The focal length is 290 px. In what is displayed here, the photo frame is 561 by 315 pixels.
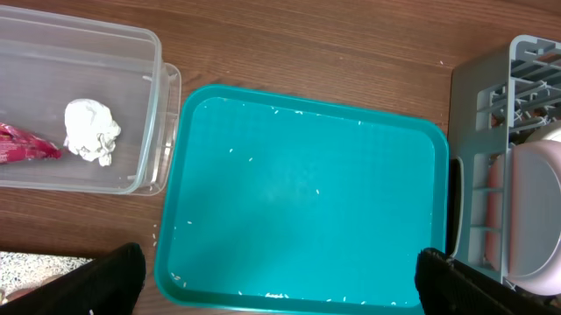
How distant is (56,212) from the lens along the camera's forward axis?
1.222ft

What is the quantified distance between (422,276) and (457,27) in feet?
1.810

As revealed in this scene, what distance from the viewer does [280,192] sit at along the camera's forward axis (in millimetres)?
413

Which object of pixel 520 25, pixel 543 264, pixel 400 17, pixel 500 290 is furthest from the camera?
pixel 520 25

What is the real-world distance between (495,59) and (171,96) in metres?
0.466

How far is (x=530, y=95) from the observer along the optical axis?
1.411 ft

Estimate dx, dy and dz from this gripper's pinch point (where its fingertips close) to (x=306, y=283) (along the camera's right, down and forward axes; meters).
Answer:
(0.037, 0.144, 0.309)

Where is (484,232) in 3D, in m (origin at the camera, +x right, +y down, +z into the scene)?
(0.274, 0.100, 0.380)

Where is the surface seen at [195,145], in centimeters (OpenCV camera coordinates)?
(-12.1, -1.8, 40.4)

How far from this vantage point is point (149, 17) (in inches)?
16.63

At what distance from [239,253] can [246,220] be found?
4.5 cm

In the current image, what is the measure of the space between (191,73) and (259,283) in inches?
12.50

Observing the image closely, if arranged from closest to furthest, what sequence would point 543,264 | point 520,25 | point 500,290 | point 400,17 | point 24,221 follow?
point 500,290, point 543,264, point 24,221, point 400,17, point 520,25

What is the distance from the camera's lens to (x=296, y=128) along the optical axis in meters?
0.428

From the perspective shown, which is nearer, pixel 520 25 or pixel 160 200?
pixel 160 200

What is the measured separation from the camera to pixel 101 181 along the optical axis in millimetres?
378

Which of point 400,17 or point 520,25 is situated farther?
point 520,25

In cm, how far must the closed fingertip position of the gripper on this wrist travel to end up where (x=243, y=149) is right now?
32.6

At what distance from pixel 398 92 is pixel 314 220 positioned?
25.0 centimetres

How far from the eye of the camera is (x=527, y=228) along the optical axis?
12.80 inches

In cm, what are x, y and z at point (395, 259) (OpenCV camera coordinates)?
(17.2, 15.2, 42.6)

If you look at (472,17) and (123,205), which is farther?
(472,17)

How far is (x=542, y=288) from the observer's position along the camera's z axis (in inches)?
12.09

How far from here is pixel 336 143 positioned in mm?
434

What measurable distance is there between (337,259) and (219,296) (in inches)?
6.78

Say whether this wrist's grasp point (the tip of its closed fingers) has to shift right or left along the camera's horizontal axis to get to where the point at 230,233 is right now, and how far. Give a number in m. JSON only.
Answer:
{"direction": "left", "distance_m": 0.069}

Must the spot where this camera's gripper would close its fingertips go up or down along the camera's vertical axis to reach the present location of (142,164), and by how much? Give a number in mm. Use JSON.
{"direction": "up", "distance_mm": 27}
